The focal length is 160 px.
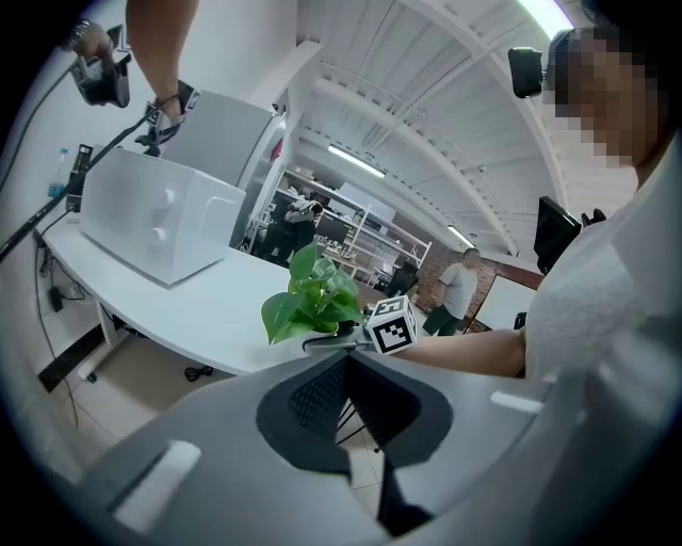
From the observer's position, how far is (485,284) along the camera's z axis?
11.289ft

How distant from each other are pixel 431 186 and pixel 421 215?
1.14 metres

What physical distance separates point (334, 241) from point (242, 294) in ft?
8.86

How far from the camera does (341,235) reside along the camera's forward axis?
3030 millimetres

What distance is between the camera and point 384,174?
2.66 metres

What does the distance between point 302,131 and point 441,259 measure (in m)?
5.21

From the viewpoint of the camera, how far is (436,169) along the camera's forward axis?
7.628 feet

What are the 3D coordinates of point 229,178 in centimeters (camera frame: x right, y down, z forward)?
(-57.6, -48.0, 64.7)

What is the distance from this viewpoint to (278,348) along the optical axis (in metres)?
0.30

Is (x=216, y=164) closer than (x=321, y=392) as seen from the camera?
No

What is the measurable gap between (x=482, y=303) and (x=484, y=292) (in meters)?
1.59

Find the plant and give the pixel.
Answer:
[311,300]

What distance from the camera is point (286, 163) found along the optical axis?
284.0cm

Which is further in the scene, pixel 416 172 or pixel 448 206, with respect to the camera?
pixel 448 206

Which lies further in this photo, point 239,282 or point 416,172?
point 416,172

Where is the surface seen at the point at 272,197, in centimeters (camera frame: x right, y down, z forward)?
(-140.6, -149.1, 284.8)

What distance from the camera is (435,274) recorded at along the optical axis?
4871 millimetres

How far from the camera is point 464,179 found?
2.09 meters
